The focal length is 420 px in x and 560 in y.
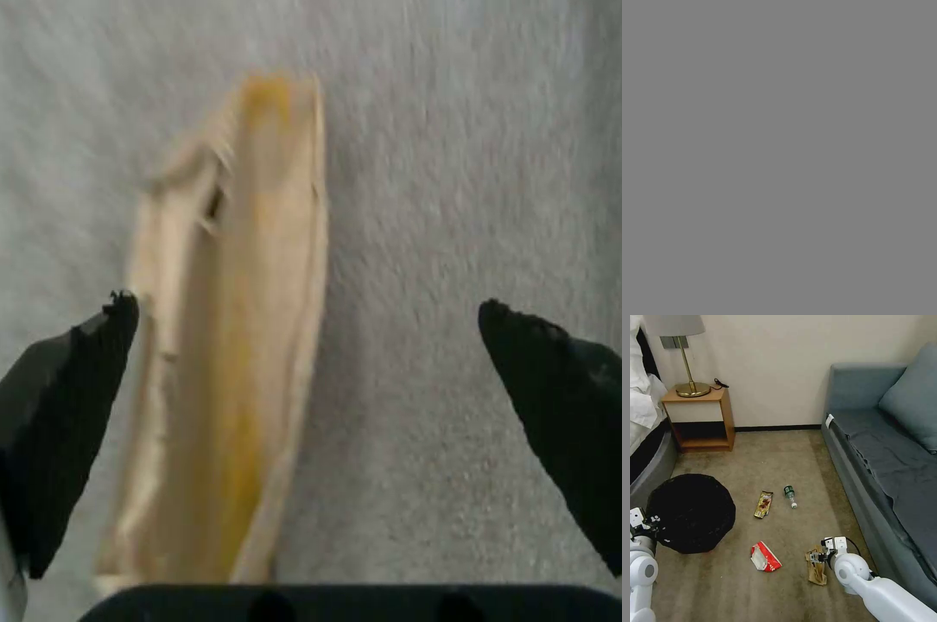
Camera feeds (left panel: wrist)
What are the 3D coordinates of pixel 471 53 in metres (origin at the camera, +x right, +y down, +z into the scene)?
(0.076, -0.092, 0.206)

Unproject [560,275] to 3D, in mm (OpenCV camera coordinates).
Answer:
(114, -12, 202)

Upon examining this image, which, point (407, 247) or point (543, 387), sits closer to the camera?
point (543, 387)

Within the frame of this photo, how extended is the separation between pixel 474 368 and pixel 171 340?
0.132 m

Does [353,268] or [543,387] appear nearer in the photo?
[543,387]

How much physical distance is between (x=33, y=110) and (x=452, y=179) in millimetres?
194

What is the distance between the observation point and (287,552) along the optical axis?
7.10 inches

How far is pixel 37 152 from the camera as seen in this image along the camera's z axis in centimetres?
18.1

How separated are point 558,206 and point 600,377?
0.137m

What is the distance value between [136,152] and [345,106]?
0.319ft

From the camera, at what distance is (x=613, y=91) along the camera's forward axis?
0.212 metres

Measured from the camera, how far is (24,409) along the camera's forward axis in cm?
7.0

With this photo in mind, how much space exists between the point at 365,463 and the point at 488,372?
6.4cm

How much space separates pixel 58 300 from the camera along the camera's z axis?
0.177 m

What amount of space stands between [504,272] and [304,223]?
0.316ft

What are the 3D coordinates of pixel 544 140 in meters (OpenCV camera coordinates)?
(0.109, -0.060, 0.206)

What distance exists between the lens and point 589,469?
0.296ft

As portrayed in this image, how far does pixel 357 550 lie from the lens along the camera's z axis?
0.602 ft

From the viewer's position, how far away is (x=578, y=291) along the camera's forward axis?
20.2cm

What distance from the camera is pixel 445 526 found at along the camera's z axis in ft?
0.617
